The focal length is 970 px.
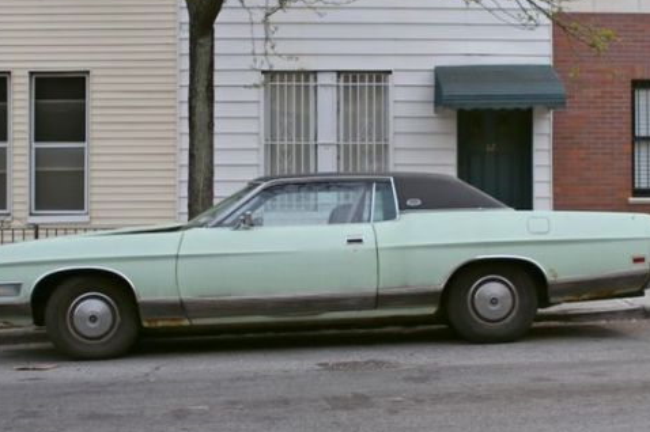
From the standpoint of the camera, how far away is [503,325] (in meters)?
8.52

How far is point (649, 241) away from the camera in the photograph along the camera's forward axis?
28.1 feet

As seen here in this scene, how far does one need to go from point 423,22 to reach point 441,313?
574cm

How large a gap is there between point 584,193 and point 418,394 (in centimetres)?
746

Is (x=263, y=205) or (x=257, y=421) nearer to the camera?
(x=257, y=421)

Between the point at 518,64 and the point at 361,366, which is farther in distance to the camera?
the point at 518,64

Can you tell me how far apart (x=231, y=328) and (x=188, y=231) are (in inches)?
37.5

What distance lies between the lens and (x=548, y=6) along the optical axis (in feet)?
42.7

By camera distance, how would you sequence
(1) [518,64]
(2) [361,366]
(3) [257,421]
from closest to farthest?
(3) [257,421], (2) [361,366], (1) [518,64]

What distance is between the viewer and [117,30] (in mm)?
13093

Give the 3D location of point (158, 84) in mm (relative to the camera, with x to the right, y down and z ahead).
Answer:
(-2268, -1786, 13113)

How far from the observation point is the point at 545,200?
13153 millimetres

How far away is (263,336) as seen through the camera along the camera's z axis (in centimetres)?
956

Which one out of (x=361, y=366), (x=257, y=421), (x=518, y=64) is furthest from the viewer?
(x=518, y=64)

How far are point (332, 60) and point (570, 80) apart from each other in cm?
330

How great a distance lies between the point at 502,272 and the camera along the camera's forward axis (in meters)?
8.50

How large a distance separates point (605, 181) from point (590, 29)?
2623 mm

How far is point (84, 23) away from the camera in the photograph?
13120 mm

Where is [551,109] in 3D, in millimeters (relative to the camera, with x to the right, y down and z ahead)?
(3006, -1418, 12834)

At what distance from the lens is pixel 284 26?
1311 centimetres

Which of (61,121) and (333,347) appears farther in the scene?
(61,121)

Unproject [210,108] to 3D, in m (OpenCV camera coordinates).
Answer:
(-1.23, -1.16, 10.35)

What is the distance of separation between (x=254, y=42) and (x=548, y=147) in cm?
424
